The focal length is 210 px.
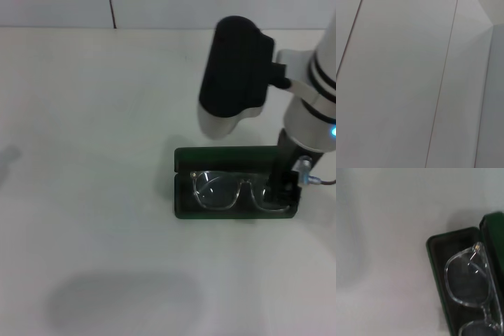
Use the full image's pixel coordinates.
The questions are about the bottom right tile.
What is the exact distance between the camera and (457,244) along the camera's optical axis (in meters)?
0.248

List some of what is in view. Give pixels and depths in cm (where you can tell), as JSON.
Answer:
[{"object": "glasses", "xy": [469, 279]}, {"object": "case", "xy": [435, 258], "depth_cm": 24.5}]

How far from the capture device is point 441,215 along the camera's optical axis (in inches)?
10.43

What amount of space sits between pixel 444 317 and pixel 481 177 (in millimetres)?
180

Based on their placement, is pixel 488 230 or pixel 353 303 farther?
pixel 353 303

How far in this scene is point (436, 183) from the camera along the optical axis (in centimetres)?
26.9

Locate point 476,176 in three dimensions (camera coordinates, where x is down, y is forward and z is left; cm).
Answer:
(-9.6, 27.3, -7.1)

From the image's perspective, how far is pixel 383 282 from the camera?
0.250m

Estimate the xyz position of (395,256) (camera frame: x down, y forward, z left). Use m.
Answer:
(0.006, 0.255, 0.029)

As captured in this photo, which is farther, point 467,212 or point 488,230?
point 467,212

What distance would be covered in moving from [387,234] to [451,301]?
11.0 centimetres

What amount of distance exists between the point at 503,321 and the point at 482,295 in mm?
33

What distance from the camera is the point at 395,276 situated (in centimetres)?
25.2

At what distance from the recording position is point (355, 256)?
251 millimetres

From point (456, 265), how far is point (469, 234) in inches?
1.56

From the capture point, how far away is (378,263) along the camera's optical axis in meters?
0.253

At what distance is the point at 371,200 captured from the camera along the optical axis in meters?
0.261
